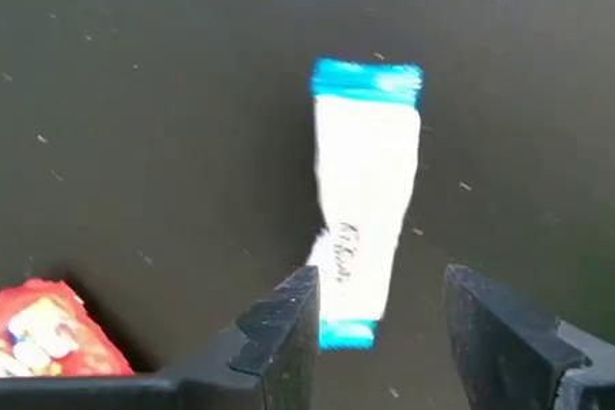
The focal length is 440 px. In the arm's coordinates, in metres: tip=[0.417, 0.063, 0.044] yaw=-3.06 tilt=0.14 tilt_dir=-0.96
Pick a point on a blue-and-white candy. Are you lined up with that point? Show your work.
Blue-and-white candy: pixel (365, 194)
Spot straight below the gripper: (387, 244)
Offset right in the image: about -0.007 m
Offset up in the image: about 0.016 m
Image right, in the arm's axes = (cos(yaw), sin(yaw)) = (cos(-3.06), sin(-3.06)) = (-0.997, -0.082)
Image up, in the arm's axes = (-sin(yaw), cos(yaw)) = (0.082, -0.997)
Move = offset right * image right + offset up * image up = -0.007 * (-0.997, -0.082) + 0.016 * (0.082, -0.997) = (0.008, -0.015) m
New position = tip + move = (0.417, 0.063) + (0.008, -0.015) = (0.425, 0.048) m
Distance to move = sqrt(0.008^2 + (-0.015)^2) = 0.017 m
Lined up (within 0.02 m)? 0.017 < 0.02, so yes
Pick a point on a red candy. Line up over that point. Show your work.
Red candy: pixel (23, 333)
Spot straight below the gripper: (387, 244)
Offset right in the image: about -0.128 m
Offset up in the image: about -0.037 m
Image right, in the arm's axes = (cos(yaw), sin(yaw)) = (cos(-3.06), sin(-3.06)) = (-0.997, -0.082)
Image up, in the arm's axes = (-sin(yaw), cos(yaw)) = (0.082, -0.997)
Move = offset right * image right + offset up * image up = -0.128 * (-0.997, -0.082) + (-0.037) * (0.082, -0.997) = (0.125, 0.047) m
New position = tip + move = (0.417, 0.063) + (0.125, 0.047) = (0.542, 0.110) m
Distance to move = sqrt(0.125^2 + 0.047^2) = 0.134 m
Already lined up (within 0.02 m)? 0.134 >= 0.02, so no
